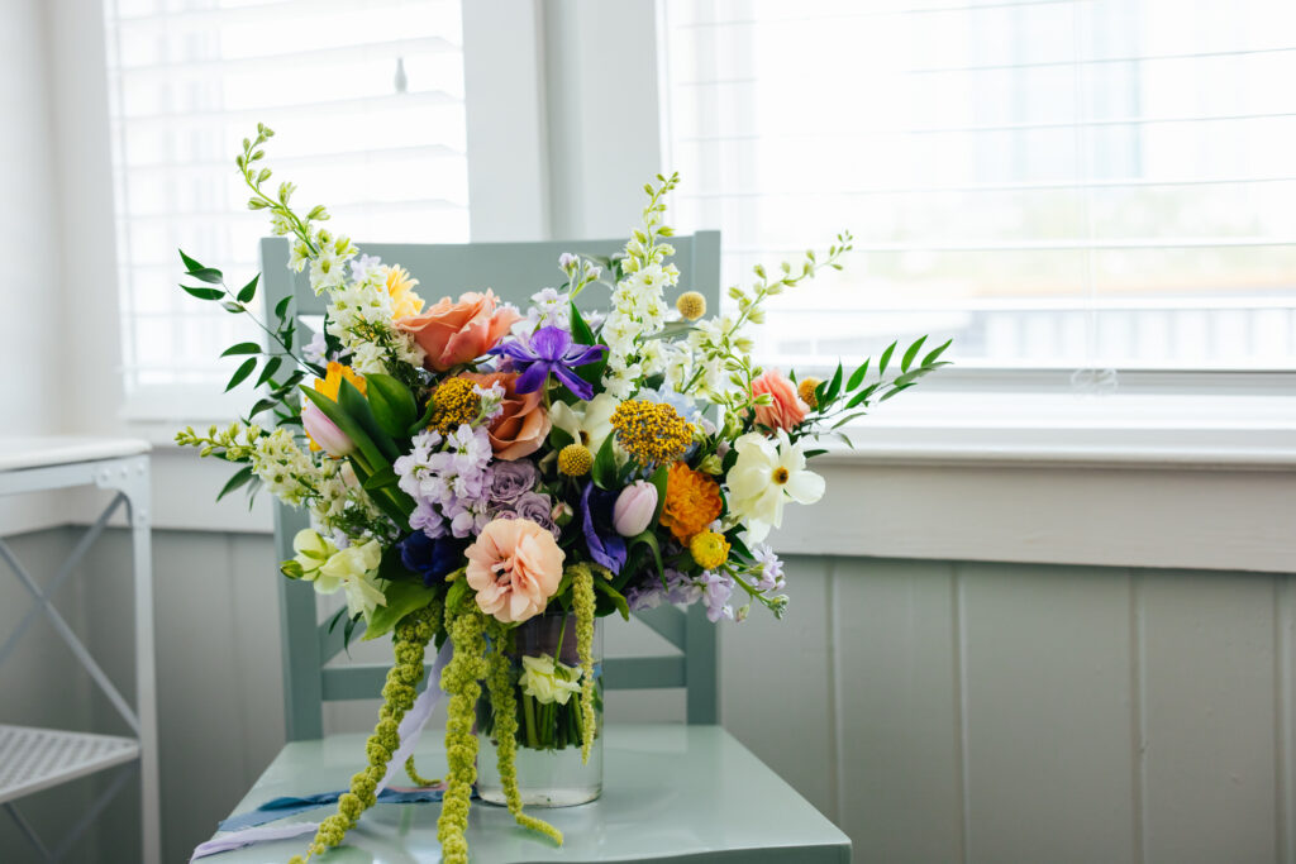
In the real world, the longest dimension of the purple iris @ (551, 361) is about 8 centimeters.
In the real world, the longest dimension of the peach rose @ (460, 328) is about 8 centimeters.
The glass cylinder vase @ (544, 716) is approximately 10 centimeters in width.
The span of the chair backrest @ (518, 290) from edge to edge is 45 centimeters.
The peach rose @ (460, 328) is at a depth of 115 centimeters.
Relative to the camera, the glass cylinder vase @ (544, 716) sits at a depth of 123 centimeters.
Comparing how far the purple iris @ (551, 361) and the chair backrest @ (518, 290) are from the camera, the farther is the chair backrest.
